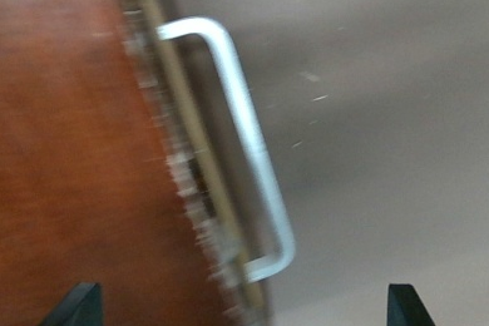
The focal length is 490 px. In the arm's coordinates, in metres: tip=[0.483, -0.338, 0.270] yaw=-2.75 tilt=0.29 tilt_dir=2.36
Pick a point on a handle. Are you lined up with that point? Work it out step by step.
Handle: pixel (227, 53)
Spot straight below the gripper: (228, 81)
Offset right in the image ≈ 0.000 m
Offset up in the image ≈ 0.051 m
Image right, in the arm's axes = (cos(yaw), sin(yaw)) = (cos(-2.75), sin(-2.75)) = (-0.924, -0.382)
Image up, in the arm's axes = (-sin(yaw), cos(yaw)) = (0.382, -0.924)
Move = offset right × image right + offset up × image up = 0.000 × (-0.924, -0.382) + 0.051 × (0.382, -0.924) = (0.019, -0.047) m
Target = tip + move = (0.483, -0.338) + (0.019, -0.047) = (0.502, -0.385) m
Distance to move = √(0.019² + (-0.047)²) = 0.051 m
Lined up (within 0.02 m)? 0.051 ≥ 0.02, so no
